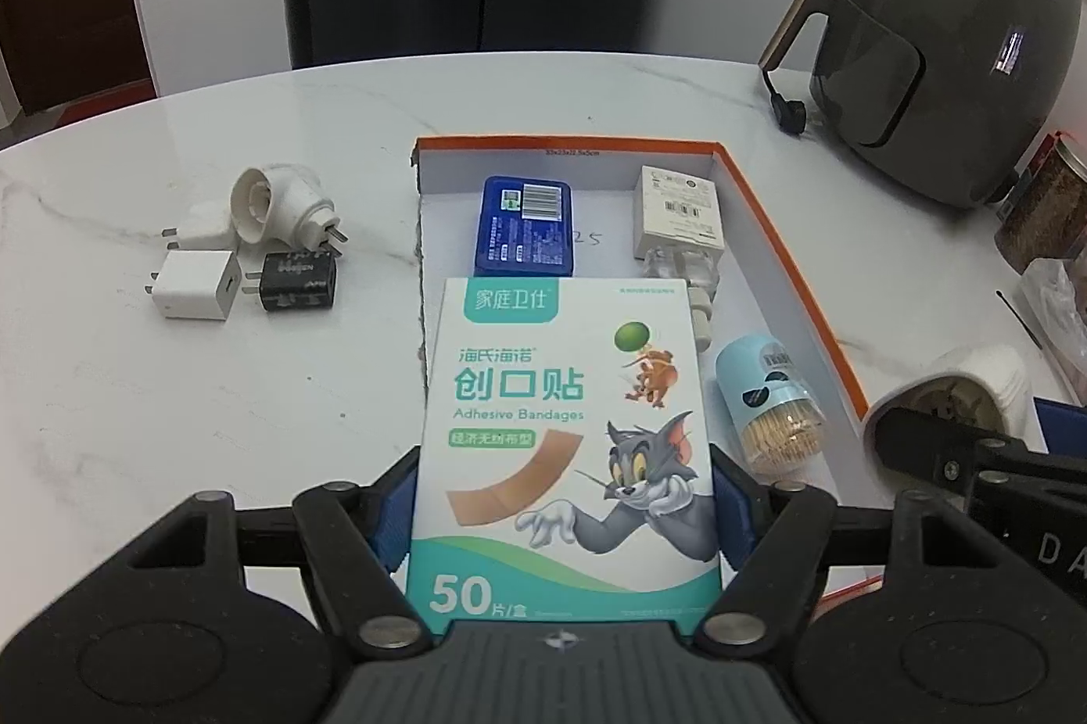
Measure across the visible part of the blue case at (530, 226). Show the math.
True size ≈ 5.8 cm
Edges: (478, 226), (572, 226)
Apparent size = 572 - 478 = 94 px
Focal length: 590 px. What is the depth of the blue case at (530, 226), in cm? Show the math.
Distance from the camera = focal length · true size / apparent size = 590 · 5.8 / 94 = 36.4 cm
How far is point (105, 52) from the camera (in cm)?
152.2
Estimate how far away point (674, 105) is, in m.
0.559
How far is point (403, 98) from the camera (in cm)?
50.3
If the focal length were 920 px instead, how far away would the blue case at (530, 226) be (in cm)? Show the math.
Distance from the camera = focal length · true size / apparent size = 920 · 5.8 / 94 = 56.8 cm
